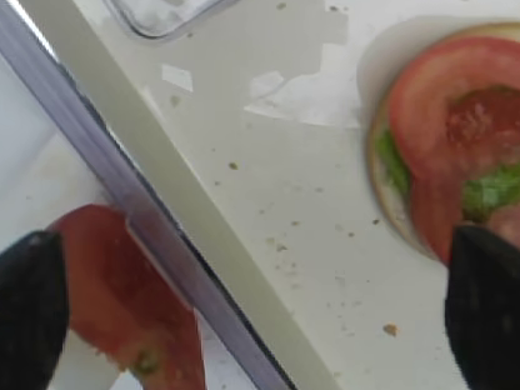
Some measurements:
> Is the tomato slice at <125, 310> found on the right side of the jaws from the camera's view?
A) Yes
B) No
B)
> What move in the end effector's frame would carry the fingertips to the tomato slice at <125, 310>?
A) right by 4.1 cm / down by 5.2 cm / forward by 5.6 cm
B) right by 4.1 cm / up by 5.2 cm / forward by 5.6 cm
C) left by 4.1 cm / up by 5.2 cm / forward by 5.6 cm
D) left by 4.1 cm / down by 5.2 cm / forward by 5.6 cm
D)
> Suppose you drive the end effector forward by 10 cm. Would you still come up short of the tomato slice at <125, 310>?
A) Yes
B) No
B)
